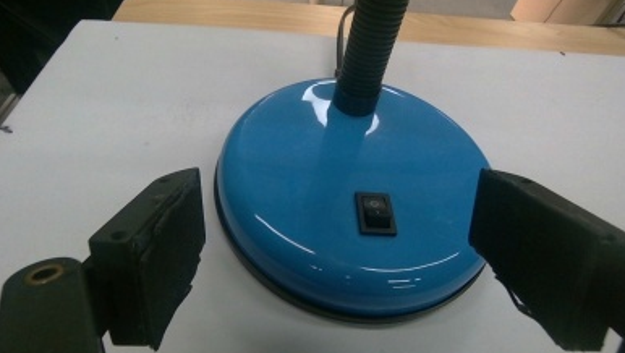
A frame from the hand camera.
I'd like to know how much farther the point at <49, 193> is than the point at <212, 327> from where the camera is.
1. 2.9cm
2. 5.7cm
1.
When you look at this photo, can you tell me which of the two, the point at <407, 237> or the point at <387, 154>, is positioned farther away from the camera that took it?
1. the point at <387, 154>
2. the point at <407, 237>
1.
Depth reading at the point at <348, 102>?
1. 18.6cm
2. 84.7cm
3. 39.7cm
4. 180.7cm
1.
